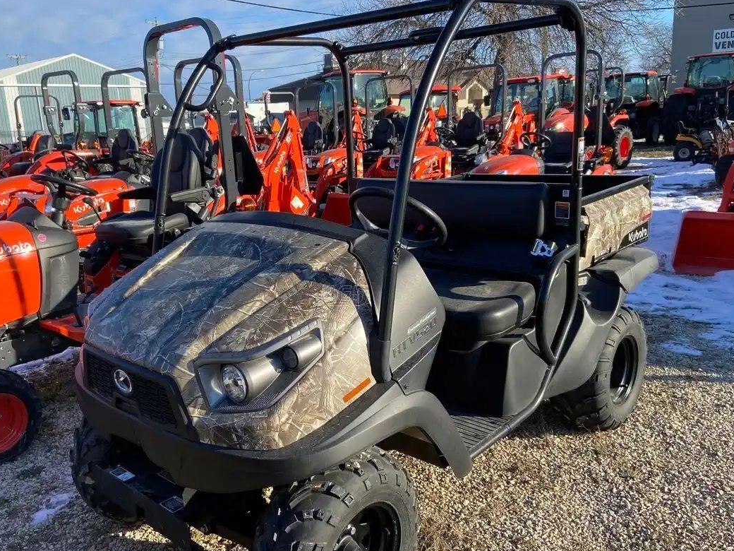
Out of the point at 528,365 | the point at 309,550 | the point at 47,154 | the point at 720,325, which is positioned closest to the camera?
the point at 309,550

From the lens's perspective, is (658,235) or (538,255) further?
(658,235)

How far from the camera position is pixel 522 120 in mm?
11993

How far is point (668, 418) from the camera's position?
3736 millimetres

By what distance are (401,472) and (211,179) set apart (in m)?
4.13

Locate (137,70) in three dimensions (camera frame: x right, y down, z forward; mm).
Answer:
(-2663, -2381, 7879)

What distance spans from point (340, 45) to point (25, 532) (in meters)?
2.68

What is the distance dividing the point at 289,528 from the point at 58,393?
2.92m

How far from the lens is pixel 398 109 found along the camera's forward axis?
45.4 ft

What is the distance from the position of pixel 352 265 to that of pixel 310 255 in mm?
150

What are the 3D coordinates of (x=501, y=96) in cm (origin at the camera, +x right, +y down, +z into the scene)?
(207, -276, 1067)

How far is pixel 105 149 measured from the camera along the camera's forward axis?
1148cm

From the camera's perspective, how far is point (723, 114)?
56.7 ft

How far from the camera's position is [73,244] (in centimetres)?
410

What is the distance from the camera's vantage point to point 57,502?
121 inches

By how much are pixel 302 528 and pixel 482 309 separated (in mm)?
1200

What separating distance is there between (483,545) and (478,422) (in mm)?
486

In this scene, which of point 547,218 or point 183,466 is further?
point 547,218

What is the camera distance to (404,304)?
2.29 m

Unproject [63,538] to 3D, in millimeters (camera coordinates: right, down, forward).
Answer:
(-1284, 1111, 2796)

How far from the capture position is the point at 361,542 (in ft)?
7.57

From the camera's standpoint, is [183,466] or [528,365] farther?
[528,365]

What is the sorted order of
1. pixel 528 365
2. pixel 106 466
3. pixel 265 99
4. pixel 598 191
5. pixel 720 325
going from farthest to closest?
pixel 265 99, pixel 720 325, pixel 598 191, pixel 528 365, pixel 106 466
